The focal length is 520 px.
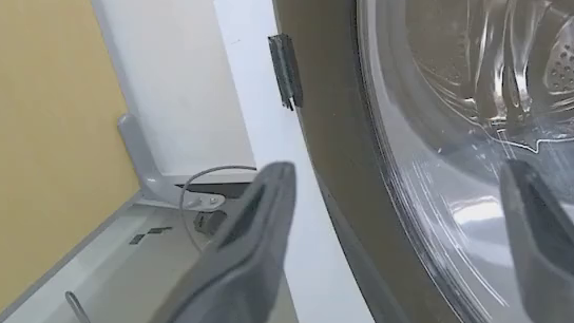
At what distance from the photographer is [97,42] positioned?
3.597ft

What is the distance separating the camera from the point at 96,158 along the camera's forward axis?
3.654ft

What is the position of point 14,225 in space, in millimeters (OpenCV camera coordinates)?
(-440, 104, 962)

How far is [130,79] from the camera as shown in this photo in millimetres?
1175

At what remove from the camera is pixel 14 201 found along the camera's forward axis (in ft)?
3.150

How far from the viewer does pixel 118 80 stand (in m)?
1.151

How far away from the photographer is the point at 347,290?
0.564 metres

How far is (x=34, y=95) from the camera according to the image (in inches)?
38.69

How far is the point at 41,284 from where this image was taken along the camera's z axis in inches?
40.01

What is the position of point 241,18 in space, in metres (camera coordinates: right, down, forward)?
(-0.038, -0.120, 0.450)

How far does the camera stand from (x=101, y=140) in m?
1.120

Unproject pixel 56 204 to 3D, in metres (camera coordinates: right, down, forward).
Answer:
(-0.405, 0.076, 1.037)
